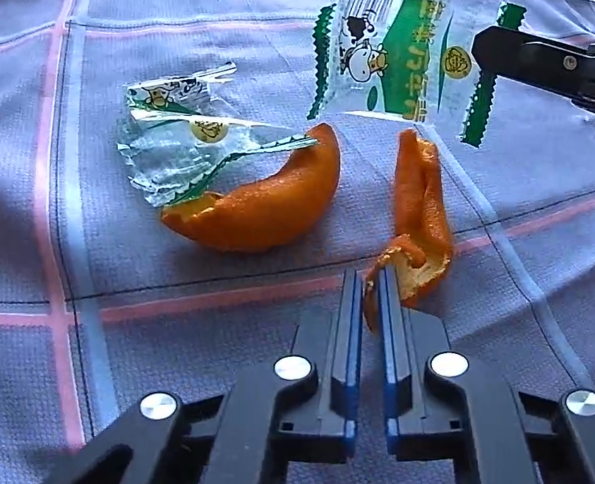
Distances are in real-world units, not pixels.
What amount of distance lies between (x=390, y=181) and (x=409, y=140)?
0.083ft

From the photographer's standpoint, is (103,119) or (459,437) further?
(103,119)

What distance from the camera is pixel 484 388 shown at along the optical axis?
0.072m

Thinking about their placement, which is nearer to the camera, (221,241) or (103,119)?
(221,241)

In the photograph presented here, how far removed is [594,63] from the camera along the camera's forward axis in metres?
0.107

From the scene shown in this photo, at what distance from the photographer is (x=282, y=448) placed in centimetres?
7.2

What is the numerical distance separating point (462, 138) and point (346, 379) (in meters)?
0.124

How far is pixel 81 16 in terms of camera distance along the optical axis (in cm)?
18.9

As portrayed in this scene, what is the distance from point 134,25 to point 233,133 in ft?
0.381

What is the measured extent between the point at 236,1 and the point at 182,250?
0.526ft

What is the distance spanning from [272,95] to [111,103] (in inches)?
2.89

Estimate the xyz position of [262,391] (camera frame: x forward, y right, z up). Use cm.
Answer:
(7.7, -0.7, -2.8)

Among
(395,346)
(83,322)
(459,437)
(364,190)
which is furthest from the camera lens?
(364,190)

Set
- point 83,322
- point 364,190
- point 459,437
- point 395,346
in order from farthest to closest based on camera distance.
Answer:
point 364,190, point 83,322, point 395,346, point 459,437

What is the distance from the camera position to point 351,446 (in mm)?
72

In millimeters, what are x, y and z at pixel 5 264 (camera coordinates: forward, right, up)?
(124, -100, -12)

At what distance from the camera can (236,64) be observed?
0.636ft

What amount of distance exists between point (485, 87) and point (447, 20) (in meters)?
0.032

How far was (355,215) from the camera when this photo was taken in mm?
163

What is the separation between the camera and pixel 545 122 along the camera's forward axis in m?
0.222

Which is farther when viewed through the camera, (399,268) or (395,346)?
(399,268)

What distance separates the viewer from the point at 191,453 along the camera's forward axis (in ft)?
0.241

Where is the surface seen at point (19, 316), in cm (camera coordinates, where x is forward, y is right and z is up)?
(11.8, -9.0, -2.7)
